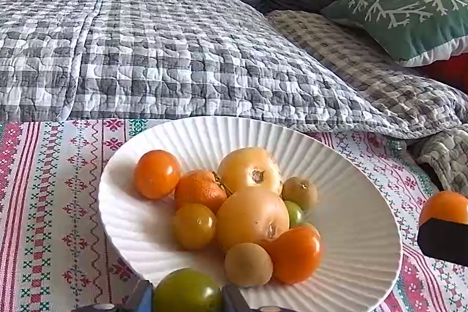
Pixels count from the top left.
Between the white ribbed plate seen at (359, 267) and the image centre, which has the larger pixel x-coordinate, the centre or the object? The object.
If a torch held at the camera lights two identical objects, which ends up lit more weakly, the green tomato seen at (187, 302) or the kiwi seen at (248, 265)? The kiwi.
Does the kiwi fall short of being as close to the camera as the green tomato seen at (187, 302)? Yes.
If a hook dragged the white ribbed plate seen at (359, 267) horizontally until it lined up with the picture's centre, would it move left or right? Left.
